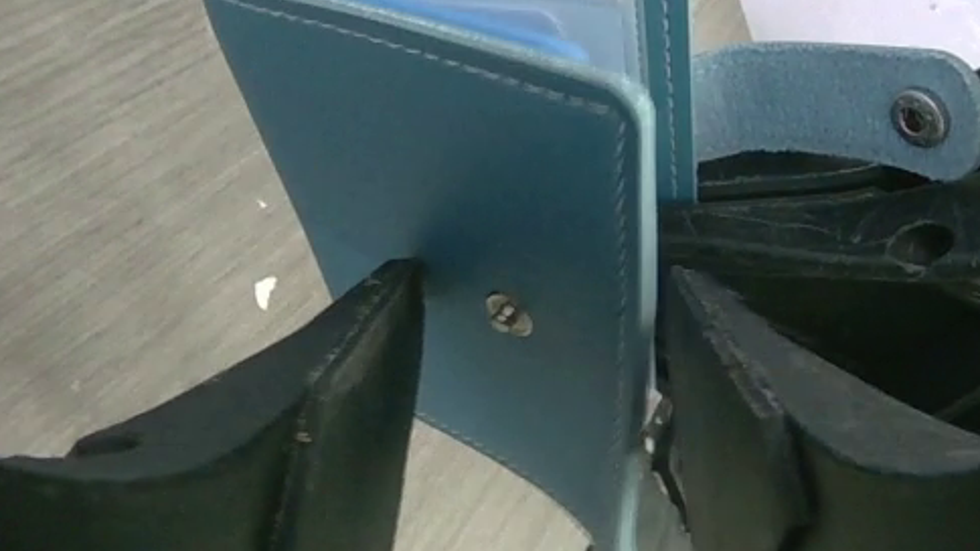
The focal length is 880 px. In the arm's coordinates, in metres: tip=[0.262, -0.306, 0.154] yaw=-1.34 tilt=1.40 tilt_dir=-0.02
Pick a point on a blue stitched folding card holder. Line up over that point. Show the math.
Blue stitched folding card holder: at (452, 27)
Going straight down, the gripper lands at: (96, 362)
Gap right in the picture: about -0.047 m (as if seen from straight overhead; perspective puts the point's pixel right of the landing spot)
Gap up in the picture: about 0.018 m
Picture right, in the arm's axes = (cos(yaw), sin(yaw)) = (cos(-1.34), sin(-1.34)) = (0.229, -0.973)
Picture up, in the arm's axes = (-sin(yaw), cos(yaw)) = (0.973, 0.229)
Move = gap right * picture right + gap up * picture up = -0.047 * (0.229, -0.973) + 0.018 * (0.973, 0.229) = (0.007, 0.050) m
Goal = tip + move = (0.262, -0.306) + (0.007, 0.050) = (0.269, -0.256) m
Distance to move = sqrt(0.007^2 + 0.050^2) = 0.050 m
Lined up already (within 0.02 m)? 0.050 >= 0.02, so no
